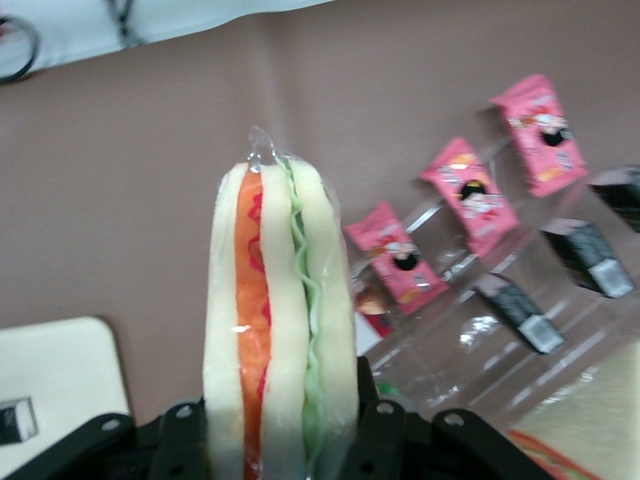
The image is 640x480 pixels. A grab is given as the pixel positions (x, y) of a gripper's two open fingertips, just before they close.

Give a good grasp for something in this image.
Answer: [[369, 273], [417, 239]]

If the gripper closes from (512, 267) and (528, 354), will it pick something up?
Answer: Yes

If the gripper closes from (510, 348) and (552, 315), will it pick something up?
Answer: Yes

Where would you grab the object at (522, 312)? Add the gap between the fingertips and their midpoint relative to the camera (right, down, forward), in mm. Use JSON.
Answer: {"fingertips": [[493, 330], [534, 294]], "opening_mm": 53, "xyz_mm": [185, 70, 374]}

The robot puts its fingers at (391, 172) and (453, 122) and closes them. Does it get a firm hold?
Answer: No

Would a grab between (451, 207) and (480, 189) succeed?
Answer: No

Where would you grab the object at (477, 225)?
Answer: [[427, 201], [503, 190]]

